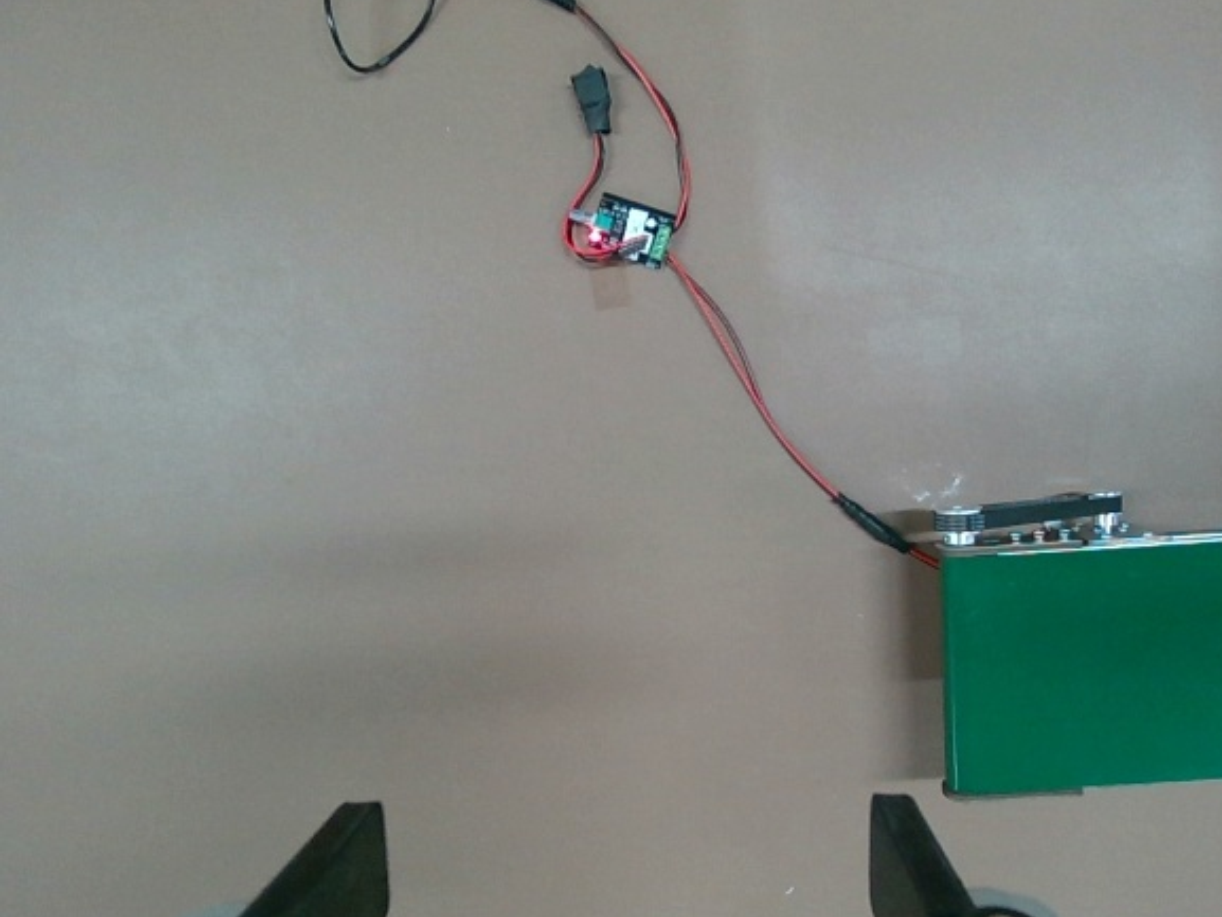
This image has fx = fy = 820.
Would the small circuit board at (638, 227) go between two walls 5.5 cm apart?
yes
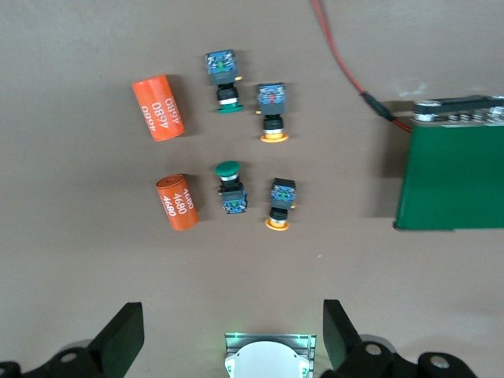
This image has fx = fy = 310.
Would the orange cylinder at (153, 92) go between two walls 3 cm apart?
no
